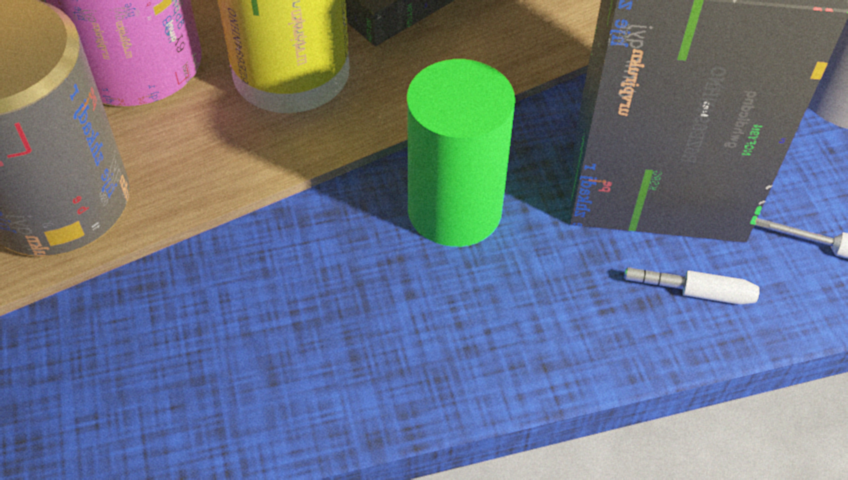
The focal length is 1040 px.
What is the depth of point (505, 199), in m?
0.55
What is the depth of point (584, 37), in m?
0.62
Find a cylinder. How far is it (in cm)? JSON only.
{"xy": [458, 150], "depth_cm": 47.4}
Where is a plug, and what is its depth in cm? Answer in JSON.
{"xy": [700, 285], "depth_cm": 50.9}
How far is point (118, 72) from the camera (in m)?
0.55
